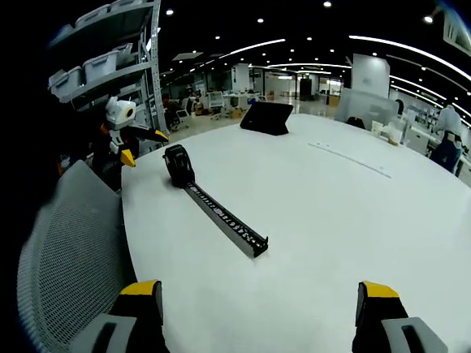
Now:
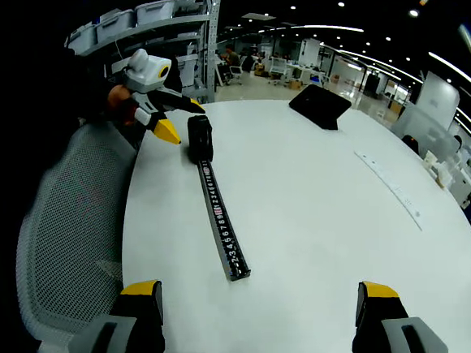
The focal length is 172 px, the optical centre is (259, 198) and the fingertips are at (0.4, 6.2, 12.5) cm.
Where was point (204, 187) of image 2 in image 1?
[197, 200]
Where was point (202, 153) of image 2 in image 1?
[185, 178]
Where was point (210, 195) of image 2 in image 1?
[206, 203]
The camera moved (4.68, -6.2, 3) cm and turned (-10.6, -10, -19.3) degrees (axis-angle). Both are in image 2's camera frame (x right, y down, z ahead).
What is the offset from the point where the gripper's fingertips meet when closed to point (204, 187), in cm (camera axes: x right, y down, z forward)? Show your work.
In image 1: (197, 200)
Lens distortion: small
With the camera's turn undone = (197, 200) rotated by (10.6, 10, 19.3) degrees = (236, 154)
Shift in y = 154 - 187 = -33 px
Pixels from centre = 154 - 198 = -44 px
Depth = (focal length × move down - pixels from centre × move ahead) / shift = (172 × (-6.2) - (-44) × 3) / (-33) = (-1066.4 - (-132)) / (-33) = -934.4 / (-33) = 28.3 cm
Right of the camera ≈ -9.5 cm
Down from the camera ≈ -2.0 cm
Offset = (right, down, depth) - fingertips = (-9.5, -2.0, 28.3) - (0.4, 6.2, 12.5) = (-9.9, -8.2, 15.8) cm
Would closing now pinch that exact spot? no
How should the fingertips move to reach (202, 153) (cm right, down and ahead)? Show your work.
In image 1: (185, 178)
Lens distortion: small
With the camera's turn undone = (185, 178) rotated by (10.6, 10, 19.3) degrees = (231, 128)
Shift in x = 231 - 202 = 29 px
Pixels from centre = 231 - 259 = -28 px
Depth = (focal length × move right - pixels from centre × move ahead) / shift = (172 × 4.68 - (-28) × 3) / 29 = (804.96 - (-84)) / 29 = 888.96 / 29 = 30.7 cm
Right of the camera ≈ -10.8 cm
Down from the camera ≈ -8.6 cm
Offset = (right, down, depth) - fingertips = (-10.8, -8.6, 30.7) - (0.4, 6.2, 12.5) = (-11.2, -14.8, 18.2) cm
Would closing now pinch that exact spot? no
